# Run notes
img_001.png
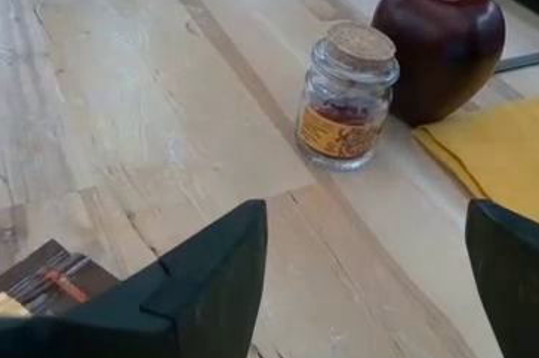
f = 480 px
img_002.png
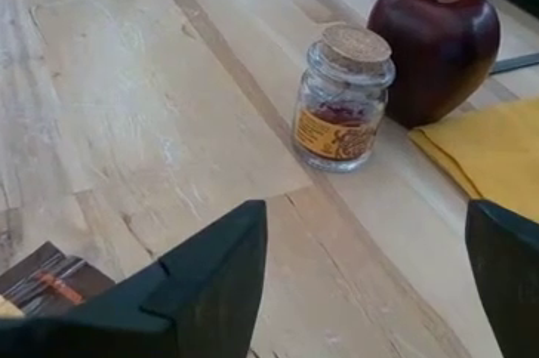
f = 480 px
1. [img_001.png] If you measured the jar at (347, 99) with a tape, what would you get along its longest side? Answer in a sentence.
Measured end to end, the jar at (347, 99) is approximately 0.066 metres.
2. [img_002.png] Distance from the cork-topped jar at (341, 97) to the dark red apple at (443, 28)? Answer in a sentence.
A string stretched from the dark red apple at (443, 28) to the cork-topped jar at (341, 97) would measure 0.061 metres.
